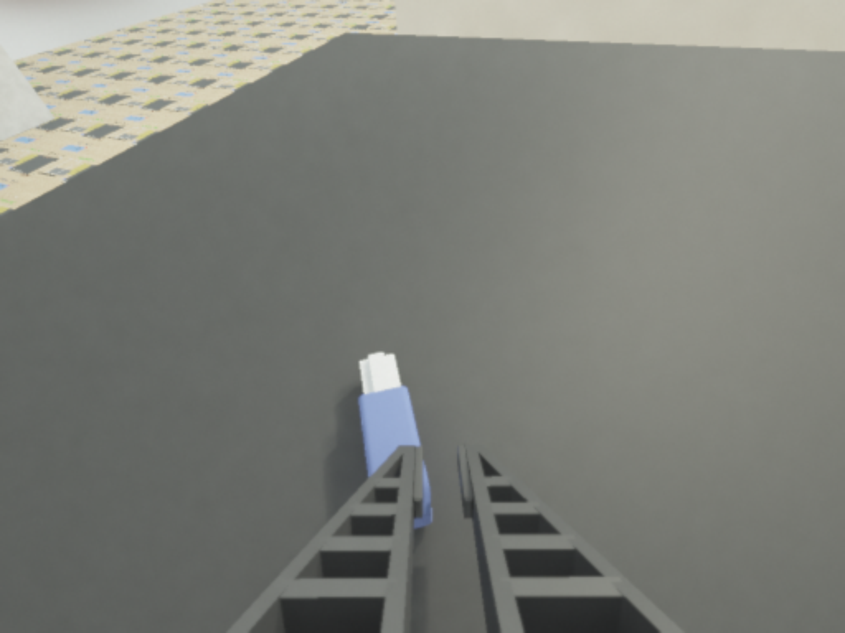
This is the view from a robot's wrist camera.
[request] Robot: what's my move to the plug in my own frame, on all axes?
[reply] left by 0.015 meters, up by 0.001 meters, forward by 0.014 meters
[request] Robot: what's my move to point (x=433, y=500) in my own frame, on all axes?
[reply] left by 0.002 meters, down by 0.019 meters, forward by 0.006 meters
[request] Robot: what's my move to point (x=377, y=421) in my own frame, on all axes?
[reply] left by 0.018 meters, up by 0.001 meters, forward by 0.014 meters
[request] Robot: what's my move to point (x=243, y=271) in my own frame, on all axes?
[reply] left by 0.090 meters, up by 0.033 meters, forward by 0.093 meters
